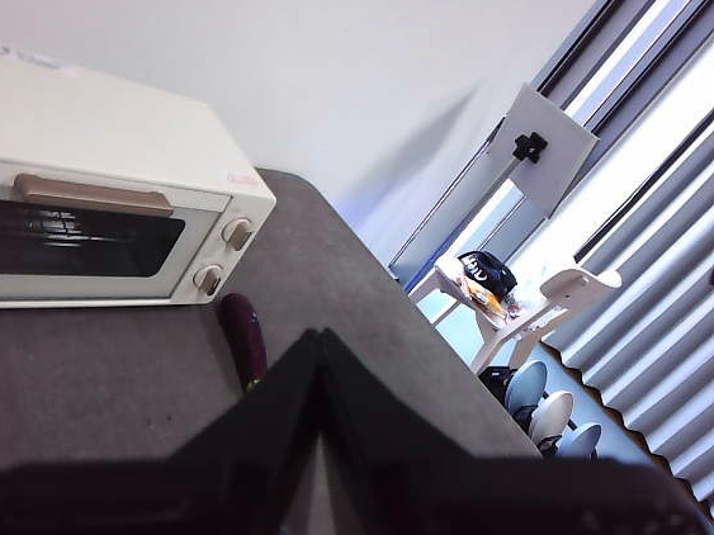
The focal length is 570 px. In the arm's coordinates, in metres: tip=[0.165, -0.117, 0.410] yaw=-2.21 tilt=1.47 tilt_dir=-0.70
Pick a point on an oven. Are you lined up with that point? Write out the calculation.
Oven: at (69, 179)
Going straight down, the gripper lands: below the image
Error right in the image ≈ -0.128 m
Error up in the image ≈ 0.357 m
Image right, in the arm's axes = (cos(yaw), sin(yaw)) = (cos(-2.21), sin(-2.21)) = (-0.597, -0.803)
Image up, in the arm's axes = (-sin(yaw), cos(yaw)) = (0.803, -0.597)
Move = error right × image right + error up × image up = -0.128 × (-0.597, -0.803) + 0.357 × (0.803, -0.597) = (0.363, -0.110) m
Target = tip + move = (0.165, -0.117) + (0.363, -0.110) = (0.528, -0.227) m
Length of the move = √(0.363² + (-0.110)²) = 0.379 m
Lined up (within 0.02 m)? 0.379 ≥ 0.02, so no
